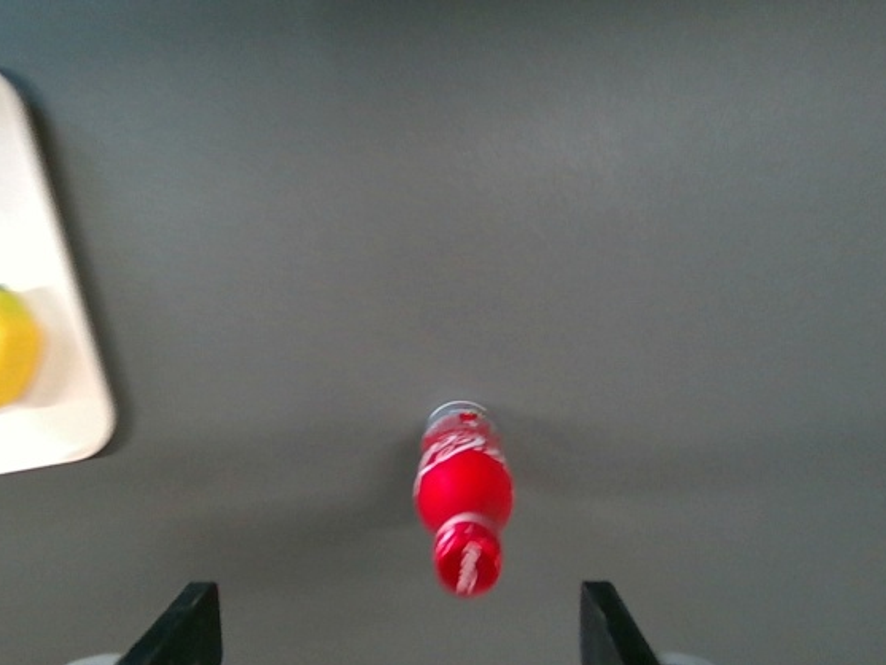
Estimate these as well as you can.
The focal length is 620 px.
Q: On which side, left or right, of the fingers is the coke bottle?
A: right
Q: How far does the arm still need to advance before the fingertips are even with the coke bottle?
A: approximately 0.125m
